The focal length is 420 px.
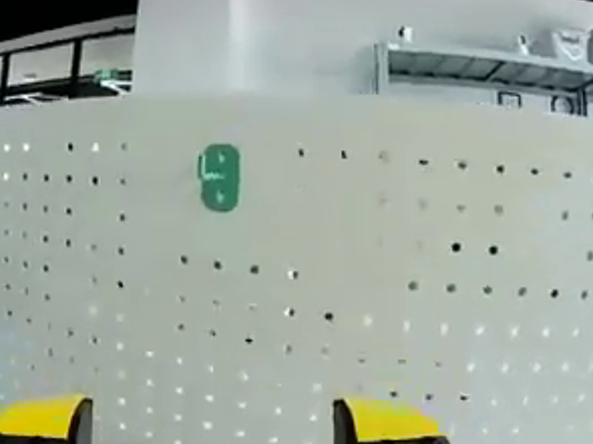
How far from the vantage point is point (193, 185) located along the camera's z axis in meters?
0.278

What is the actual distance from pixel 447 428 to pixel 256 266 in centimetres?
18.2

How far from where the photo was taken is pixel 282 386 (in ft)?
0.923

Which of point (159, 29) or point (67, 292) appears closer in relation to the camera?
point (67, 292)

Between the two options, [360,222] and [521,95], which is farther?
[521,95]

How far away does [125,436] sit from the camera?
0.309 meters

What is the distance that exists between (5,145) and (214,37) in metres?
2.531

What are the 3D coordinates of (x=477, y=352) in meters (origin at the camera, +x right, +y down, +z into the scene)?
(0.124, 0.086, 0.258)

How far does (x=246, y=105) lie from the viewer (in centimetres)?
26.6

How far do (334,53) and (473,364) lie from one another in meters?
2.666

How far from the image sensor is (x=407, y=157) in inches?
10.03

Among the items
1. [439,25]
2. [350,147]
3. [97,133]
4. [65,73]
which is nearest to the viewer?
[350,147]

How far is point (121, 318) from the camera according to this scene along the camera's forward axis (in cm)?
29.7

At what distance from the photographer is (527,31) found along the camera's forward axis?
2378 millimetres

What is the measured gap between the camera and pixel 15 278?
314 mm

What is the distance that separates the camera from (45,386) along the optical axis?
0.320 metres

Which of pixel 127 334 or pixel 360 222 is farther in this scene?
pixel 127 334

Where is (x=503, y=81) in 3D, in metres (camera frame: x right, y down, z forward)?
(1.397, -0.873, 2.452)

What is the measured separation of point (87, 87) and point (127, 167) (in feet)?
12.626

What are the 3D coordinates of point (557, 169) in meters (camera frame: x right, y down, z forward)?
(0.173, -0.031, 0.239)

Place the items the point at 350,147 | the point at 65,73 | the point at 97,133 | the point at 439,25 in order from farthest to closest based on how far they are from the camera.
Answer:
the point at 65,73, the point at 439,25, the point at 97,133, the point at 350,147

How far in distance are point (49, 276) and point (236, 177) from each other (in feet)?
0.599

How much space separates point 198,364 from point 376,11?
279.0cm
